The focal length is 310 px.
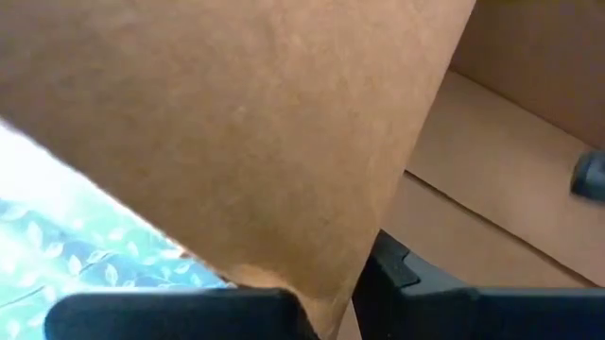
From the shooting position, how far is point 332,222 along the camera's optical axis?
71 mm

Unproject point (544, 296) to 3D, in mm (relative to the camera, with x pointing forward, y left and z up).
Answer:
(35, -27, -14)

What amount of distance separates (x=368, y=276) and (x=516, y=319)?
0.136 ft

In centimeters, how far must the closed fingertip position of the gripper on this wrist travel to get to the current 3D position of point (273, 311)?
7.6

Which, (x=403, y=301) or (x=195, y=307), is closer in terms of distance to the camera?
(x=195, y=307)

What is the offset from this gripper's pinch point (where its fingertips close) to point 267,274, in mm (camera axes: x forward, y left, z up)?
(-48, 17, -1)

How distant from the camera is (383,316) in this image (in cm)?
6.6

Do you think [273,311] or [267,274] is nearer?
[273,311]

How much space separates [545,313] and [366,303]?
1.84 inches

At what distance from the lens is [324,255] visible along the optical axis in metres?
0.071

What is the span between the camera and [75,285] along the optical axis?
3.781 ft

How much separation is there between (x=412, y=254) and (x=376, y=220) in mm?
12

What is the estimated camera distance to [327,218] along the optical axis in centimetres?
7.0

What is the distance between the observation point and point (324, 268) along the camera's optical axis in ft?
0.230

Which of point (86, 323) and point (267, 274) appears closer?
point (86, 323)

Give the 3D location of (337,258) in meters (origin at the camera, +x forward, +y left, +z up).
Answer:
(0.072, -0.008, -0.020)

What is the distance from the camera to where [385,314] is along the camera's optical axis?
6.5 centimetres

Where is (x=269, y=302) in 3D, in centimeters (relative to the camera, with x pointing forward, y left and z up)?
(3.4, 0.4, -1.5)

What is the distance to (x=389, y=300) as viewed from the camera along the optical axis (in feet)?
0.204

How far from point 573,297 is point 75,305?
2.23 inches

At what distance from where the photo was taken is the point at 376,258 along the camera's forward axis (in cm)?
7.1
